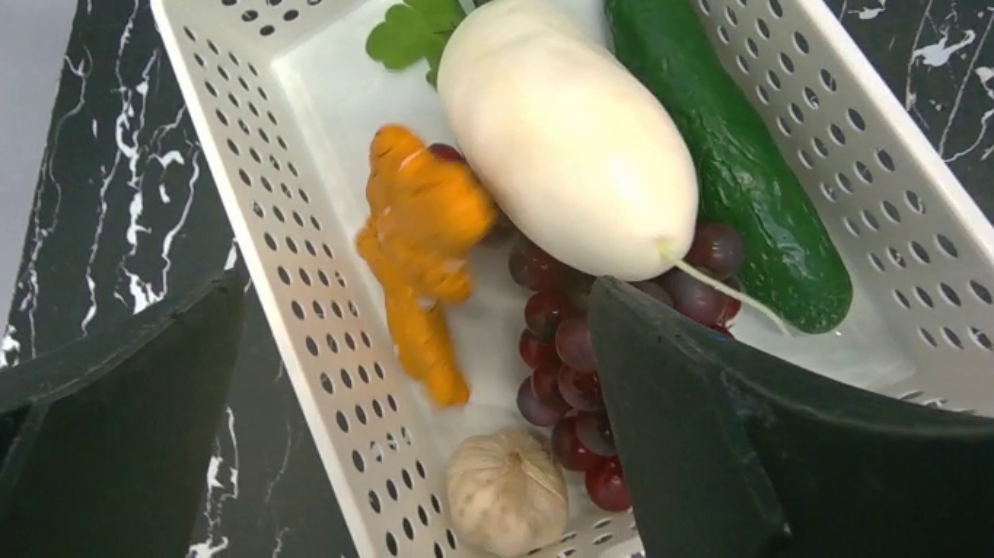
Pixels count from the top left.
**If I drag the garlic bulb at (502, 493) straight away from the cucumber at (720, 136), which way does it move in the image, left or right?**
Left.

**If the photo were mistakenly rotated 180 degrees and then flipped top-to-bottom, which side of centre would the cucumber at (720, 136) be on, left or right?**
Left.

